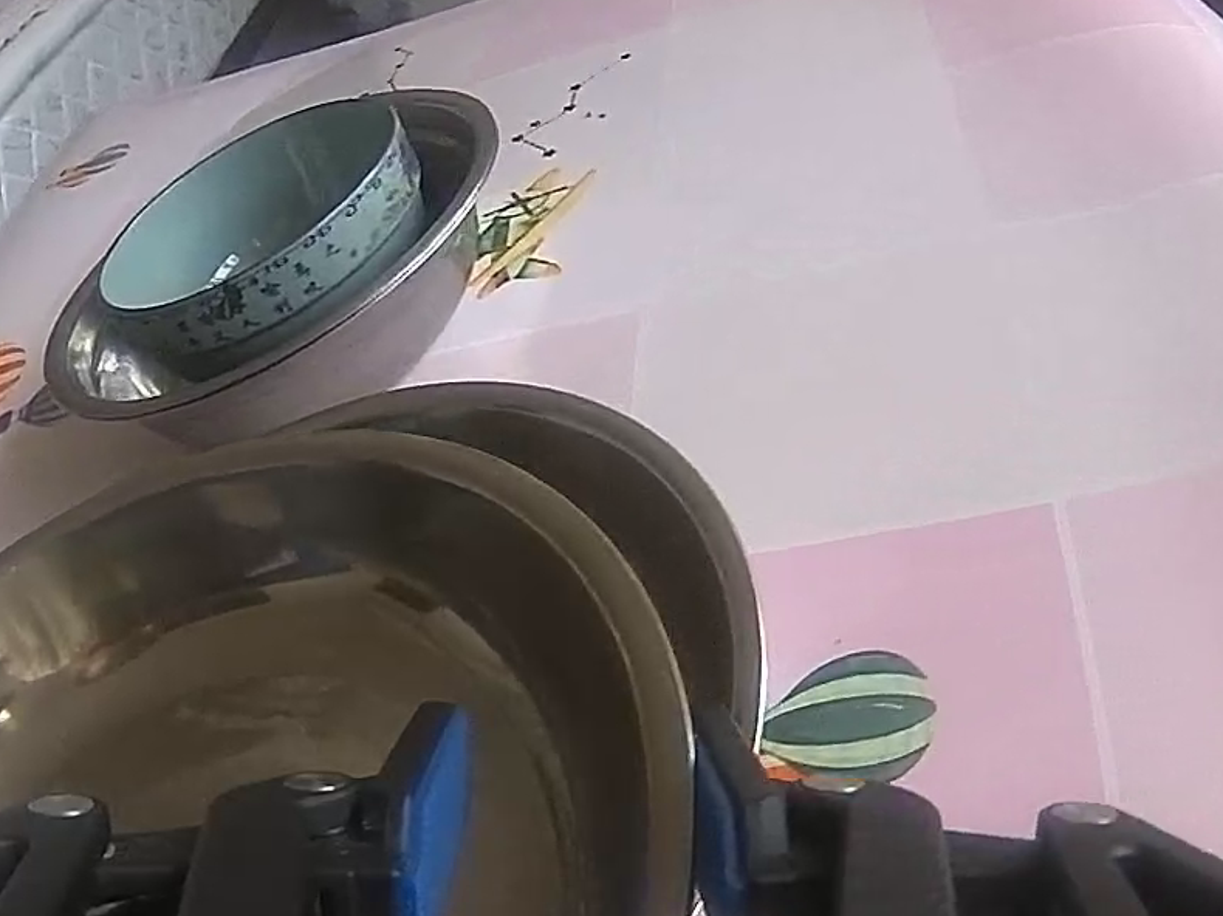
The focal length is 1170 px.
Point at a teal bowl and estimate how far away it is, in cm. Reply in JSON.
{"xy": [229, 225], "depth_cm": 39.8}
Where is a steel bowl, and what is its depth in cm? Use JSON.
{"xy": [246, 615], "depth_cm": 19.8}
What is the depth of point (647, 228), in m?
0.365
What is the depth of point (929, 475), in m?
0.252
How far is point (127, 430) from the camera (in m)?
0.402
